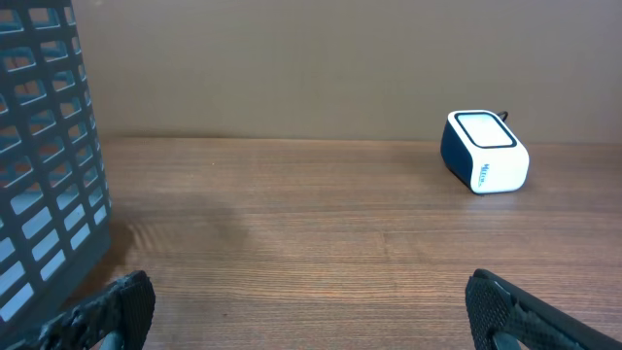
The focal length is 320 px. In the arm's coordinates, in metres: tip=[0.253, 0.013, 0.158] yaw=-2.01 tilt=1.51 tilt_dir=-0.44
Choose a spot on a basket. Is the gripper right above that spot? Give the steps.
Basket: at (54, 202)
Where the gripper would land: below the picture
Gap right in the picture ≈ -0.209 m
Gap up in the picture ≈ 0.143 m
Picture right, in the arm's axes = (cos(yaw), sin(yaw)) = (cos(-2.01), sin(-2.01)) = (-0.425, -0.905)
Picture up, in the arm's axes = (-sin(yaw), cos(yaw)) = (0.905, -0.425)
Move = gap right × picture right + gap up × picture up = -0.209 × (-0.425, -0.905) + 0.143 × (0.905, -0.425) = (0.218, 0.128) m
Goal = tip + move = (0.253, 0.013) + (0.218, 0.128) = (0.471, 0.141) m
Distance to move = √(0.218² + 0.128²) = 0.253 m
Lined up (within 0.02 m)? 0.253 ≥ 0.02, so no
